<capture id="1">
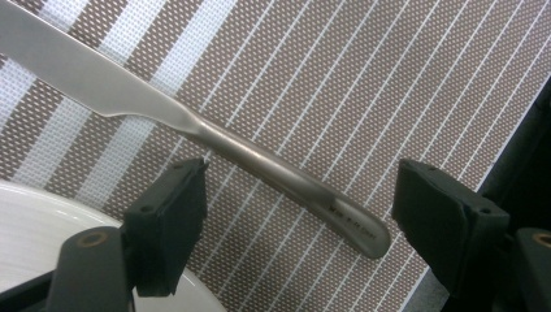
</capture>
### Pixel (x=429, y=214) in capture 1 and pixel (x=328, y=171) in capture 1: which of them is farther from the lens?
pixel (x=328, y=171) in capture 1

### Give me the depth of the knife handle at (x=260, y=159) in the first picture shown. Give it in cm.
12.6 centimeters

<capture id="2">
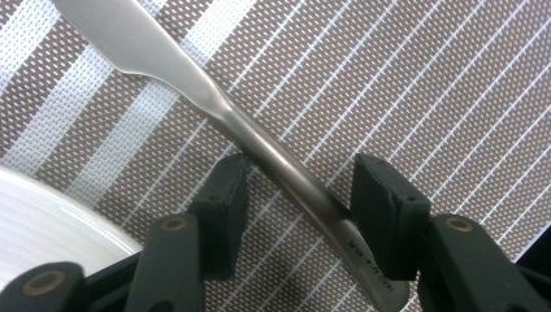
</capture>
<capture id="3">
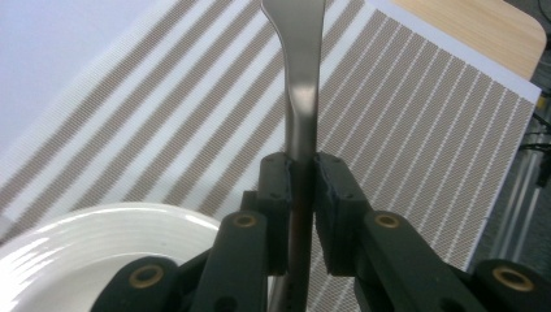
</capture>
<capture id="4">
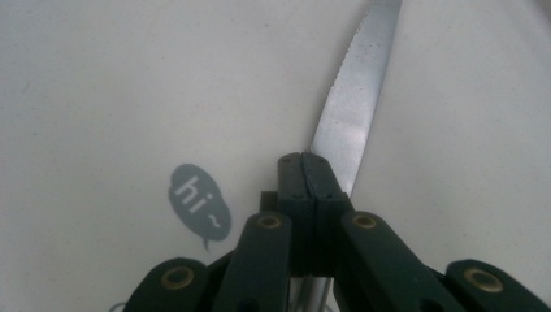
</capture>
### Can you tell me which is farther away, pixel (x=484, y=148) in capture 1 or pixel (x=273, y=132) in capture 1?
pixel (x=484, y=148) in capture 1

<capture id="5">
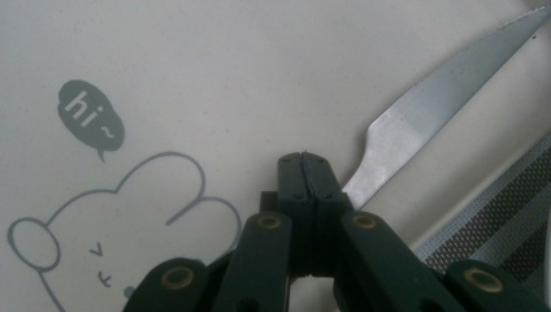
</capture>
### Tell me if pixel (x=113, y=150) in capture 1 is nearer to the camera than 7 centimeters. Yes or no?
no

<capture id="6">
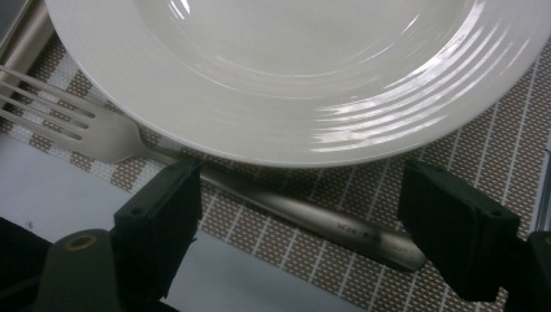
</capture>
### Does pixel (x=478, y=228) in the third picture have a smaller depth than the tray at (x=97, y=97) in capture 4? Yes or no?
no

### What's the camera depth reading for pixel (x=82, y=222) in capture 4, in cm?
10.6 centimeters

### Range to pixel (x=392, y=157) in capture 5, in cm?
11.5 centimeters

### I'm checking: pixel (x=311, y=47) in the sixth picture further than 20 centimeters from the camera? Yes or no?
no

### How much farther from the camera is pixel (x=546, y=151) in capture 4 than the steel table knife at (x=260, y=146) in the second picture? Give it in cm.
2.1 centimeters

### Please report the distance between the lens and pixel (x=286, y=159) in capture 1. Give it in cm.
13.2 centimeters

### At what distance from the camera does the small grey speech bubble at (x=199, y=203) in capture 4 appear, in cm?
11.1 centimeters

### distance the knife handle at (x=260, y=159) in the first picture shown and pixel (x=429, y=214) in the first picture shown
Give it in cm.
6.9 centimeters

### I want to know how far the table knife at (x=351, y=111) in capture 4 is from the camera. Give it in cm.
10.2 centimeters

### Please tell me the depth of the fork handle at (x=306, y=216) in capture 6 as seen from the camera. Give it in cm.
11.6 centimeters

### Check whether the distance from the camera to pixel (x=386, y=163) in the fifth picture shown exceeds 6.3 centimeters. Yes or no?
yes

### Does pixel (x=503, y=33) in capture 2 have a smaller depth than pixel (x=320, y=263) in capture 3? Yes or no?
yes

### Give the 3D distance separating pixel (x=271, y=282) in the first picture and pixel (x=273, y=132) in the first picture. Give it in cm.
7.1 centimeters

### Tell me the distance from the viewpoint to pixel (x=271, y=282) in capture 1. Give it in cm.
13.4 centimeters

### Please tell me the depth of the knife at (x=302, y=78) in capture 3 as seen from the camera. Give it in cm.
7.9 centimeters

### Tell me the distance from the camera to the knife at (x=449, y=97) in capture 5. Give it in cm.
11.8 centimeters

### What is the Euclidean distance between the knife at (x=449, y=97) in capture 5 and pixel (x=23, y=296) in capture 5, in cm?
18.4 centimeters

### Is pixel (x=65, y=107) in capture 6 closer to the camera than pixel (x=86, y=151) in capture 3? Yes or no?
yes

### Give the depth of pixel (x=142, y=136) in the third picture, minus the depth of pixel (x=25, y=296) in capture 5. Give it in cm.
9.6 centimeters

